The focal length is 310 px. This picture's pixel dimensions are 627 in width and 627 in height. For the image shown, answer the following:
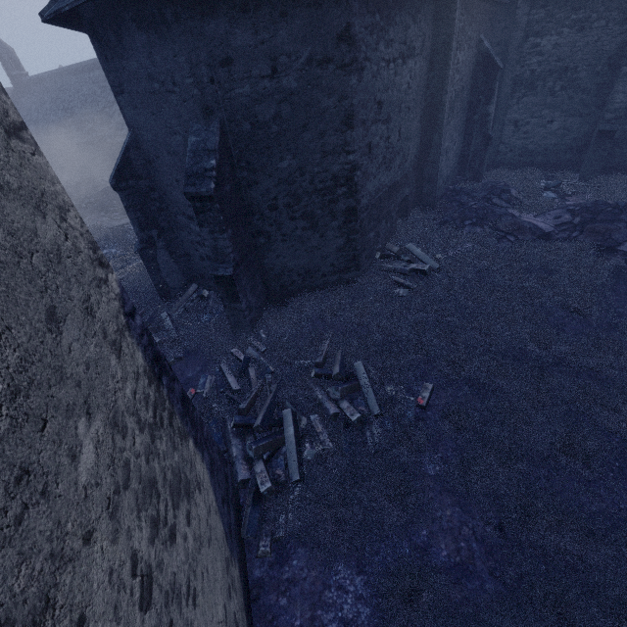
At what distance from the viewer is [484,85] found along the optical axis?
13367 millimetres

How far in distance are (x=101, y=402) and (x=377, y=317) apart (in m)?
6.81

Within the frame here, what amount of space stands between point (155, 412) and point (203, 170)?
5.23 metres

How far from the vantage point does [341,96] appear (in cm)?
696

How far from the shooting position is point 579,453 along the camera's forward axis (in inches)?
204

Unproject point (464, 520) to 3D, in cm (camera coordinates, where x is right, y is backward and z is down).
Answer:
(235, -488, 322)

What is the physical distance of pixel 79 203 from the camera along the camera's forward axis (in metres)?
20.5

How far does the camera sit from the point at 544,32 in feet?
42.9

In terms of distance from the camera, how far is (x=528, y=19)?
13.1 m

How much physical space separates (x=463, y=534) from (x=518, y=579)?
2.49 feet

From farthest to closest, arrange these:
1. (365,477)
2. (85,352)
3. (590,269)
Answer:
1. (590,269)
2. (365,477)
3. (85,352)

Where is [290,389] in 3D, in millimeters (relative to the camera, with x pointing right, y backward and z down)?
(-508, -6914, 1674)

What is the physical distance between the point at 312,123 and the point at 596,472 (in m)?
8.49

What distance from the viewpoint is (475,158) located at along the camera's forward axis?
15023 mm

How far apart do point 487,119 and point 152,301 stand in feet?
52.0

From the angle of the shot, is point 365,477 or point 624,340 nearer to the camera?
point 365,477

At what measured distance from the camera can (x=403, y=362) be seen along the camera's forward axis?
7.14 meters

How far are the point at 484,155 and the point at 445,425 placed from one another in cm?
1421

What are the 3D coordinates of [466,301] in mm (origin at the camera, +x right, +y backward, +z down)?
(4172, -8531, -333)

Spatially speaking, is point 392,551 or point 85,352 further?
point 392,551

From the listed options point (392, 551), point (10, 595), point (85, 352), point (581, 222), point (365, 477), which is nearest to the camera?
point (10, 595)

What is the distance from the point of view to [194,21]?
5617 millimetres

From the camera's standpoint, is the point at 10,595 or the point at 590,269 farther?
the point at 590,269
